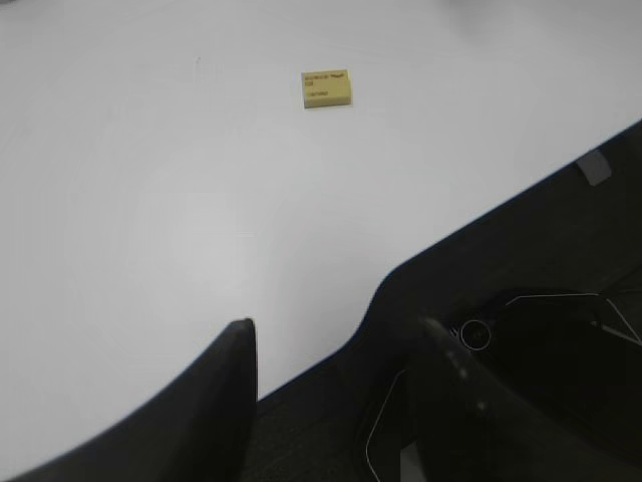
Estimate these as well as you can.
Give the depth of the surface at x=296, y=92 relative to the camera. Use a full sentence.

Looking through the camera, the surface at x=296, y=92 is about 33.9cm away.

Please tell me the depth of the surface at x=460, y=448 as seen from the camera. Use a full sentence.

The surface at x=460, y=448 has a depth from the camera of 8.2cm.

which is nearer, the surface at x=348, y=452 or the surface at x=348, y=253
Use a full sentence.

Between the surface at x=348, y=253 and the surface at x=348, y=452, the nearer to the camera turns out to be the surface at x=348, y=253.

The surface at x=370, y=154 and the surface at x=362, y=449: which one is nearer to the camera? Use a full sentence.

Measured from the camera, the closer of the surface at x=370, y=154 and the surface at x=362, y=449 is the surface at x=370, y=154.

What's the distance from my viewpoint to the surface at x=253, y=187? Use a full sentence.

Relative to the camera, the surface at x=253, y=187 sits at a depth of 32.0cm.

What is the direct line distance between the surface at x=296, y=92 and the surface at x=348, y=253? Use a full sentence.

The segment joining the surface at x=296, y=92 and the surface at x=348, y=253 has a length of 11.8cm.

